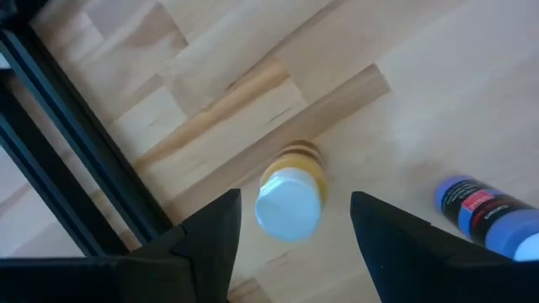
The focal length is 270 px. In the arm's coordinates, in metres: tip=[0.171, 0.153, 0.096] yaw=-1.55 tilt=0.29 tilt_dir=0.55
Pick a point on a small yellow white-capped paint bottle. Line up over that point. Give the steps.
Small yellow white-capped paint bottle: at (289, 198)
Going straight down, the gripper lands at: (296, 201)
Gap right in the picture: about -0.003 m
Gap up in the picture: about 0.002 m
Picture right, in the arm's axes = (cos(yaw), sin(yaw)) = (cos(-1.55), sin(-1.55)) = (0.021, -1.000)
Picture up, in the arm's axes = (-sin(yaw), cos(yaw)) = (1.000, 0.021)
Move = gap right * picture right + gap up * picture up = -0.003 * (0.021, -1.000) + 0.002 * (1.000, 0.021) = (0.002, 0.003) m
Target = tip + move = (0.171, 0.153) + (0.002, 0.003) = (0.173, 0.156) m
Distance to move = sqrt(0.002^2 + 0.003^2) = 0.004 m
Lined up before the move (within 0.02 m)? 0.004 < 0.02, so yes
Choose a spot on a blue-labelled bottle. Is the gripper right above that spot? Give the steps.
Blue-labelled bottle: at (488, 220)
Going straight down, the gripper lands at: (296, 201)
Gap right in the picture: about 0.097 m
Gap up in the picture: about -0.018 m
Picture right, in the arm's axes = (cos(yaw), sin(yaw)) = (cos(-1.55), sin(-1.55)) = (0.021, -1.000)
Picture up, in the arm's axes = (-sin(yaw), cos(yaw)) = (1.000, 0.021)
Move = gap right * picture right + gap up * picture up = 0.097 * (0.021, -1.000) + (-0.018) * (1.000, 0.021) = (-0.016, -0.097) m
Target = tip + move = (0.171, 0.153) + (-0.016, -0.097) = (0.155, 0.056) m
Distance to move = sqrt((-0.016)^2 + (-0.097)^2) = 0.098 m
Lined up (within 0.02 m)? 0.098 >= 0.02, so no
